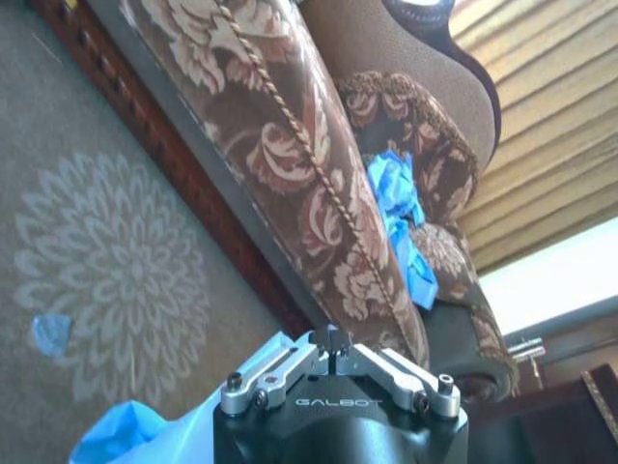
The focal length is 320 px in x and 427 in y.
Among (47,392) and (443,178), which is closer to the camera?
(47,392)

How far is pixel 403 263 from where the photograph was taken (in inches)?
44.31

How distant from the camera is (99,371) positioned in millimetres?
578

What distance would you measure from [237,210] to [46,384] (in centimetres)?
45.3

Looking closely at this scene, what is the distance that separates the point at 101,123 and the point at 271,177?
428 mm

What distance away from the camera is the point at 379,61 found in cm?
141.3

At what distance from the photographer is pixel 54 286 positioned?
552 millimetres

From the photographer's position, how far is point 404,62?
1473 millimetres

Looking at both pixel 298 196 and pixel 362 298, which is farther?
pixel 362 298

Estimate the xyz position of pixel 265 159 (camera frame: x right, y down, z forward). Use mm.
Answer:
(-104, -117, 657)

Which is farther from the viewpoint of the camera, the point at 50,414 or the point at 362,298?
the point at 362,298

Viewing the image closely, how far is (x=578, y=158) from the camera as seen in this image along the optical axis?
2.466m

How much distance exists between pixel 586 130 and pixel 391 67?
76.08 inches

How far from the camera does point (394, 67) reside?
57.00 inches

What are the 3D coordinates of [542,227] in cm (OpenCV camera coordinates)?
(206.8, -4.5, 283.1)

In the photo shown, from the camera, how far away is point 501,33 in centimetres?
204.5

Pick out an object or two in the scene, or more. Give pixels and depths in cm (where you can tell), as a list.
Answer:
- garbage bag (145, 429)
- small blue scrap (50, 333): 52.6 cm
- patterned carpet (106, 281): 63.9 cm
- floral-upholstered sofa (290, 145): 65.3 cm

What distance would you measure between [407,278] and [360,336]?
320 mm
